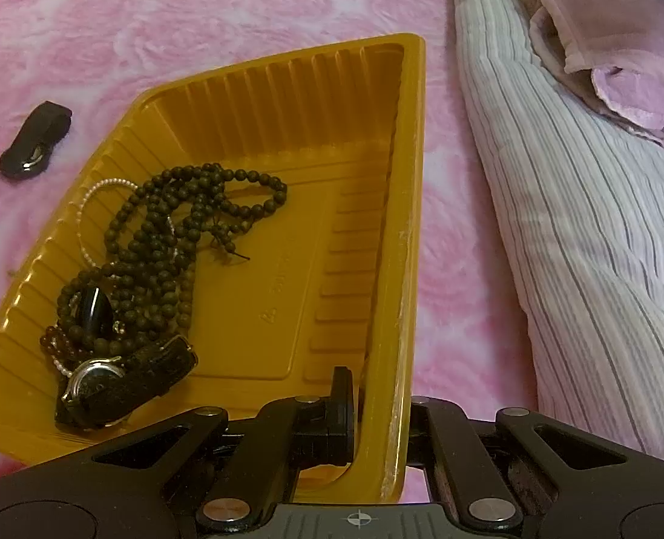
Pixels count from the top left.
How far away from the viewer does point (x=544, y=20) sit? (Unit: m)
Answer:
0.446 m
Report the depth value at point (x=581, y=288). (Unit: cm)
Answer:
23.9 cm
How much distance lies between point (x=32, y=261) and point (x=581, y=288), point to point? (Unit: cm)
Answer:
31.0 cm
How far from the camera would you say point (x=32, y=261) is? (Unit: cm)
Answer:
20.3 cm
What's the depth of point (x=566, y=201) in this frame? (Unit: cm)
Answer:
27.7 cm
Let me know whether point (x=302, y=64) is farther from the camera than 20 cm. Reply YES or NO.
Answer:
YES
